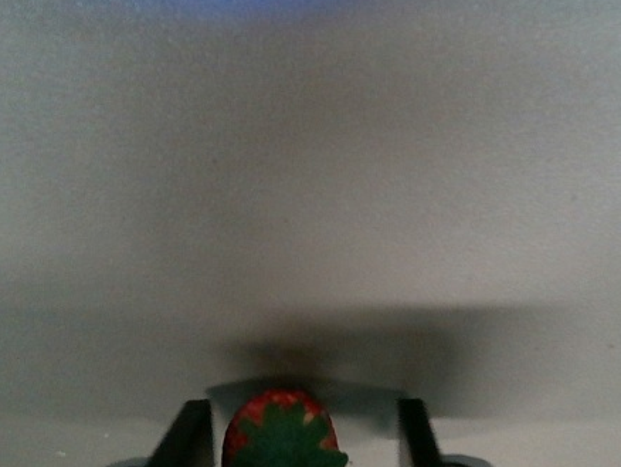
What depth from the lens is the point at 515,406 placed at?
0.496 ft

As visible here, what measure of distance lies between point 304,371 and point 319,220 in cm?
4.8

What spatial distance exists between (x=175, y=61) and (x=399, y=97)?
0.146 feet

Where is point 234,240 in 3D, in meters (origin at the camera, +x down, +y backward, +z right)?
(0.002, -0.129, -0.017)

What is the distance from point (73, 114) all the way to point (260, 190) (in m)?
0.04

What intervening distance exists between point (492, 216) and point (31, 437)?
0.15 m

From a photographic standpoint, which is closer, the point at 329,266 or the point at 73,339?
the point at 329,266

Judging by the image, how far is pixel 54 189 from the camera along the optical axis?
0.414 feet

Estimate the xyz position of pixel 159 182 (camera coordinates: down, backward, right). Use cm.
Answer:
(-1.1, -12.3, -3.3)

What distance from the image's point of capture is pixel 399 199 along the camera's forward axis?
0.12 meters

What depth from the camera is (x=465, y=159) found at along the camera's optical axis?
11.3 cm

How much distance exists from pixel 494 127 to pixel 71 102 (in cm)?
8.7

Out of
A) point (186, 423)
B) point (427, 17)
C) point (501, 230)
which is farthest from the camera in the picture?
point (186, 423)

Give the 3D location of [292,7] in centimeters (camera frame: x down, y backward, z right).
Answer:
(-4.2, -10.1, -0.3)

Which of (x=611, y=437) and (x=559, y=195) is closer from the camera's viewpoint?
(x=559, y=195)

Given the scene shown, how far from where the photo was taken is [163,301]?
14.1cm

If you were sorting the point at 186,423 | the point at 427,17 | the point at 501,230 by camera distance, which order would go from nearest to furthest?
the point at 427,17
the point at 501,230
the point at 186,423

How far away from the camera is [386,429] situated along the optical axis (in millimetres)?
161

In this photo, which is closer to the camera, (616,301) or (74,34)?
(74,34)

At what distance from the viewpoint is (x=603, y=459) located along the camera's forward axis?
0.527 ft

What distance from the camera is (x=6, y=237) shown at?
13.5 centimetres

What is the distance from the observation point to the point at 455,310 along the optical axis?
0.14m

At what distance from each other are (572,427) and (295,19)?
0.13m
